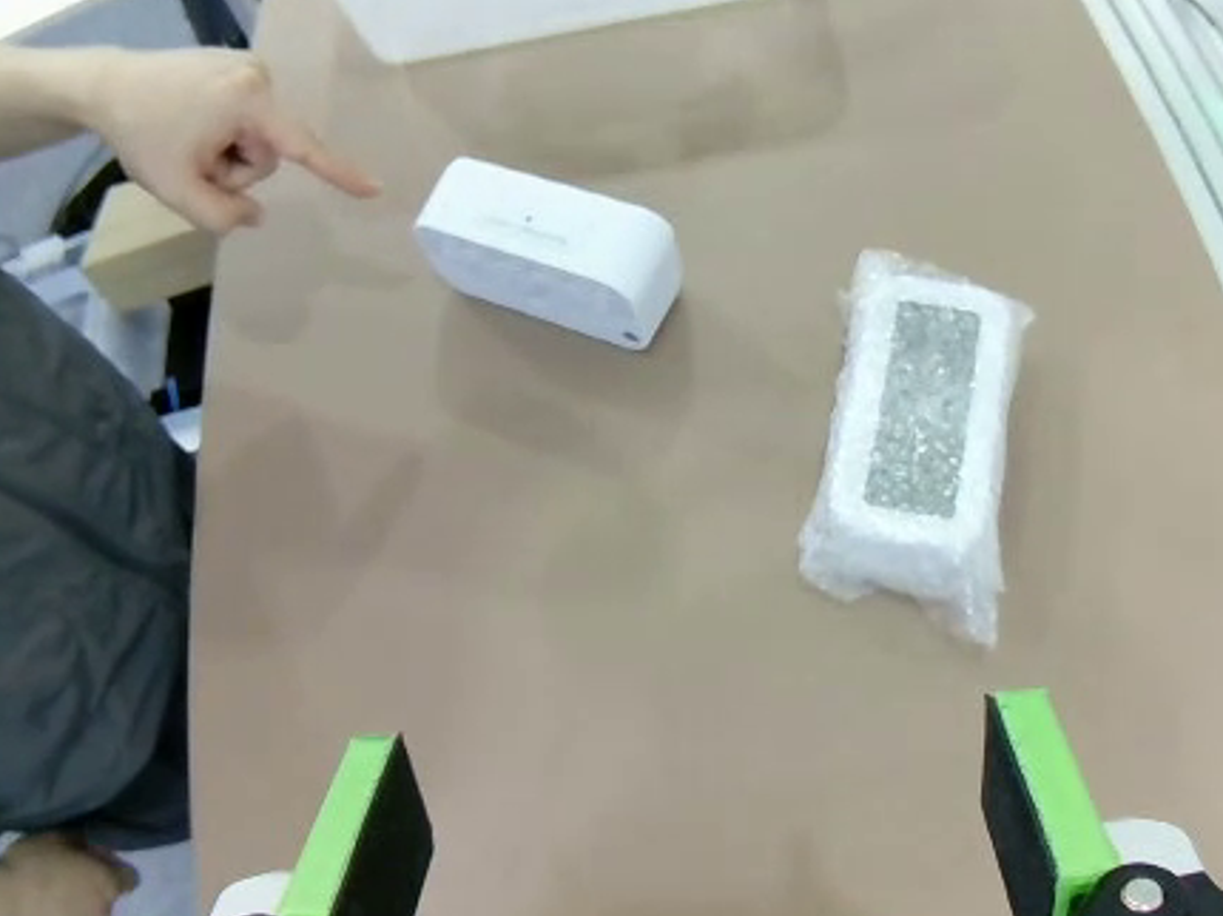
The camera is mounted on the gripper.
How long is the bare white clock located at x=544, y=251, as best you can tell? Round it. Use a full sentence.
Answer:
At its longest, the bare white clock located at x=544, y=251 measures roughly 0.14 metres.
How far away does the bare white clock located at x=544, y=251 sit from the point where this was shot? Round it. Use a full sentence.
Answer:
The bare white clock located at x=544, y=251 is at a depth of 0.50 metres.
Can you tell how far the flat wrapped clock located at x=914, y=422 is from the camera? Round it. Use a full sentence.
Answer:
The flat wrapped clock located at x=914, y=422 appears at a camera distance of 0.46 metres.
